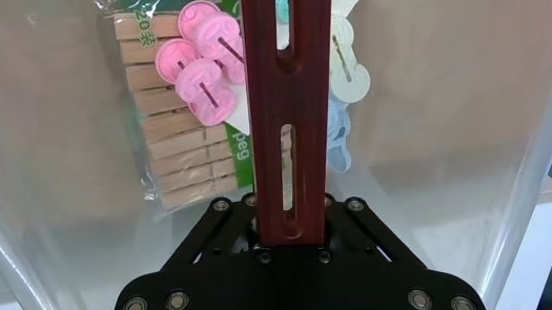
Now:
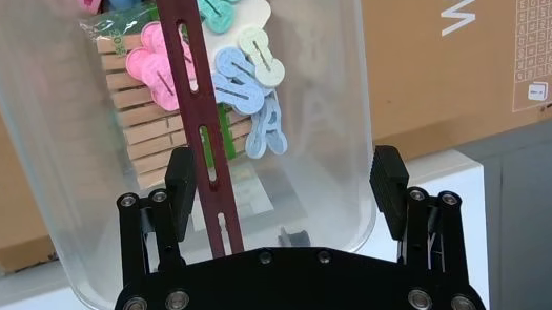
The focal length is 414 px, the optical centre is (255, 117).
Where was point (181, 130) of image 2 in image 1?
[222, 142]
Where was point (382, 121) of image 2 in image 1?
[463, 132]
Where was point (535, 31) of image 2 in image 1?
out of view
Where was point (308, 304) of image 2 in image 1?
on the gripper
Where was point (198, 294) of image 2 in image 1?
on the gripper
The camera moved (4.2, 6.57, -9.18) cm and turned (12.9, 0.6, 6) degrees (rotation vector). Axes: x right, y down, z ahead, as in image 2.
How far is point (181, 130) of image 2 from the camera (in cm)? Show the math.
In image 1: (222, 142)
Lens distortion: small
With the camera's turn undone = (222, 142) rotated by (-12.9, -0.6, -6) degrees = (224, 242)
Parallax in y = 242 − 130 = 112 px
Pixels from centre = 242 − 117 = 125 px
Depth = (focal length × move down − pixels from centre × move ahead) / parallax = (414 × 6.57 − 125 × (-9.18)) / 112 = (2719.98 − (-1147.5)) / 112 = 3867.48 / 112 = 34.5 cm
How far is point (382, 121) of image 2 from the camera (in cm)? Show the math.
In image 1: (463, 132)
Lens distortion: small
With the camera's turn undone = (463, 132) rotated by (-12.9, -0.6, -6) degrees = (469, 205)
Parallax in x = 469 − 382 = 87 px
Pixels from centre = 469 − 255 = 214 px
Depth = (focal length × move right − pixels from centre × move ahead) / parallax = (414 × 4.2 − 214 × (-9.18)) / 87 = (1738.8 − (-1964.52)) / 87 = 3703.32 / 87 = 42.6 cm
